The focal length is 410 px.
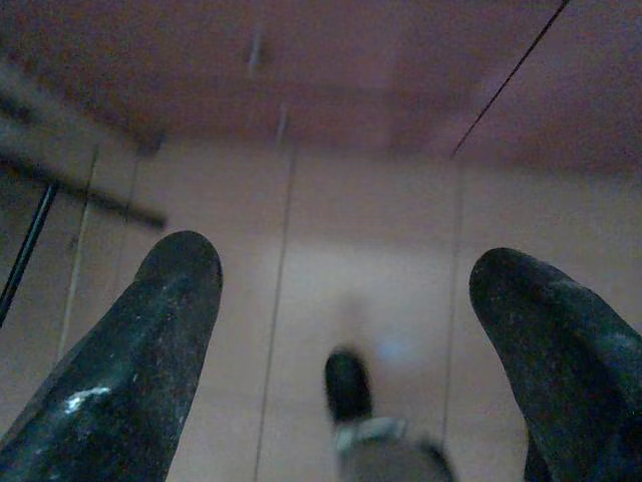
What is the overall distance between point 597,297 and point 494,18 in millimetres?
312

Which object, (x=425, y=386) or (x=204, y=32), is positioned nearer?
(x=204, y=32)

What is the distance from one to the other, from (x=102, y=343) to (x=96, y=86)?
0.530 metres

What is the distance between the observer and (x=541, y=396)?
0.075 metres

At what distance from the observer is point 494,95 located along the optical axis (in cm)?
42.7

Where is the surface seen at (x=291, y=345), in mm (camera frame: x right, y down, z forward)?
(-57, 174, 667)

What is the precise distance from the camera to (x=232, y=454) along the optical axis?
0.654 meters

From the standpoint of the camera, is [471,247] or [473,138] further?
[471,247]

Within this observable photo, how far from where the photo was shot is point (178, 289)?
0.074 meters

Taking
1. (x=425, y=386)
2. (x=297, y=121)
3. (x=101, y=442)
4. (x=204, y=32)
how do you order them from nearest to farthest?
(x=101, y=442) < (x=204, y=32) < (x=297, y=121) < (x=425, y=386)

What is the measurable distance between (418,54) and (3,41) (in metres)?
0.402

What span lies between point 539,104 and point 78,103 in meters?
0.549

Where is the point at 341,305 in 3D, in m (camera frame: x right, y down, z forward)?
(0.024, 0.109, 0.671)

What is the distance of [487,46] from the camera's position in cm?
34.9

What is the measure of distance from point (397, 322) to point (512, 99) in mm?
371

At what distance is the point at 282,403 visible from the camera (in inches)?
25.87

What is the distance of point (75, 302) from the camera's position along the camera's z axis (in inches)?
28.66

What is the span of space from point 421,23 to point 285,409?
1.878 feet

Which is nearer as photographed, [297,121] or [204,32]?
[204,32]

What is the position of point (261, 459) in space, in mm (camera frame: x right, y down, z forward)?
(-105, 351, 650)

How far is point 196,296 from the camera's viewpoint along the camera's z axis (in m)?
0.080

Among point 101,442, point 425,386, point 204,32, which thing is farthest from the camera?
point 425,386

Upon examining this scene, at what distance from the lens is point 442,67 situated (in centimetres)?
38.6
